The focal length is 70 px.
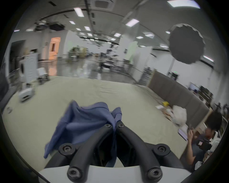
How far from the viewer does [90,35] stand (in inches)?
190.92

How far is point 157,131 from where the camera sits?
37.5cm

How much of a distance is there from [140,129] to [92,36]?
7732mm

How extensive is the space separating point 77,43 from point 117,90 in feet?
22.613

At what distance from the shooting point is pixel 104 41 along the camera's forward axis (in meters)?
5.528

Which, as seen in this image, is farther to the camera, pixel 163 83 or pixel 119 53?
pixel 119 53

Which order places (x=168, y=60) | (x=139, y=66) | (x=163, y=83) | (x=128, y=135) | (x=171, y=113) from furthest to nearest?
1. (x=168, y=60)
2. (x=139, y=66)
3. (x=163, y=83)
4. (x=171, y=113)
5. (x=128, y=135)

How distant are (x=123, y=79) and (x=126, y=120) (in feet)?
8.968

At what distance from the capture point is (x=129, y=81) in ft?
9.803

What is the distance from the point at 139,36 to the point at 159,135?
8.427 m

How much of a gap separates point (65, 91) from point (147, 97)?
94.7 cm

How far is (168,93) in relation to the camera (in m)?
0.787

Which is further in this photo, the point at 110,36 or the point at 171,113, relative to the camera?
the point at 110,36

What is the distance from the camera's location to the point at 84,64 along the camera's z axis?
3.938 m

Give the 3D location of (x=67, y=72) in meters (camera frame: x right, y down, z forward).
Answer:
(-1.903, -0.765, 2.271)

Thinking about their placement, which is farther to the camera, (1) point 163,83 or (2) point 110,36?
(2) point 110,36

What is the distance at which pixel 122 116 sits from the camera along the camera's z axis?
0.450 meters

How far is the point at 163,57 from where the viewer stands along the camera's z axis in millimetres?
5633

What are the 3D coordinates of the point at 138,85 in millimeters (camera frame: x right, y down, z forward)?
(438, -119, 1169)

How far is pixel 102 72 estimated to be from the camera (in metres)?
3.226

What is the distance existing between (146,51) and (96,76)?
7.996 ft

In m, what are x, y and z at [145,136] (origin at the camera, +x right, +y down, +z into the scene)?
(0.194, 0.281, 0.333)

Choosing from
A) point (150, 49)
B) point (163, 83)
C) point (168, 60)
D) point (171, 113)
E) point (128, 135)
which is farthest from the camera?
point (168, 60)
